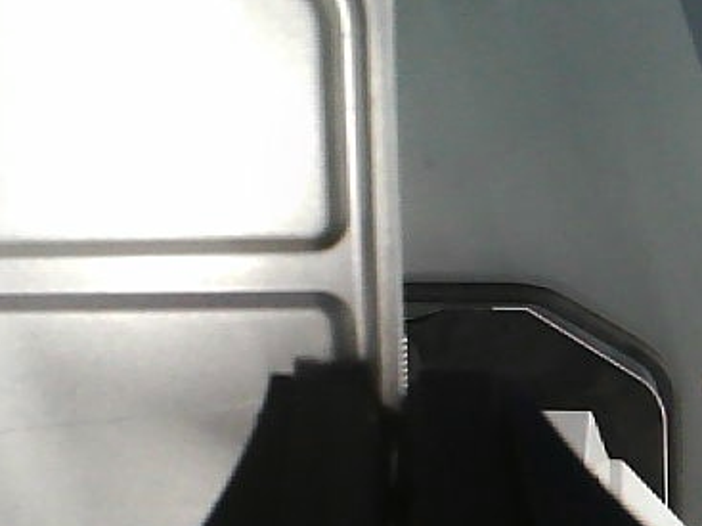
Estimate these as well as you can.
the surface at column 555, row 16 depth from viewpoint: 959 millimeters
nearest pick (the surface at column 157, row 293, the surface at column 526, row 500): The surface at column 526, row 500
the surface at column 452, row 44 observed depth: 1029 millimeters
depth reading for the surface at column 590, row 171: 949 millimeters
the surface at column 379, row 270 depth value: 121 millimeters
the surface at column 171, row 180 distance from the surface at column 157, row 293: 15 millimeters
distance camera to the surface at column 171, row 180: 121 millimeters
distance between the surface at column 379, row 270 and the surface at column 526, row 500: 43 millimeters
